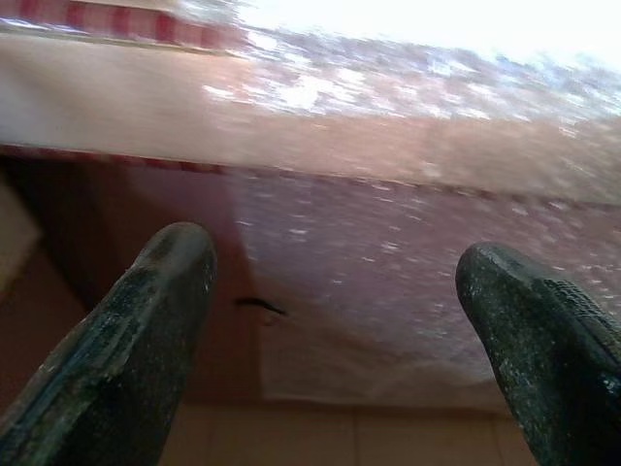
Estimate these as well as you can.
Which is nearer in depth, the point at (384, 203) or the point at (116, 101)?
point at (116, 101)

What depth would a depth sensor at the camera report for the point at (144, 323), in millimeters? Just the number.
63

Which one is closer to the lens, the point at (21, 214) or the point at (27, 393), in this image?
point at (27, 393)

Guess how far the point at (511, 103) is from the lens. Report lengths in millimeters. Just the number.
171

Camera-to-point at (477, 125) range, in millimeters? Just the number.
177

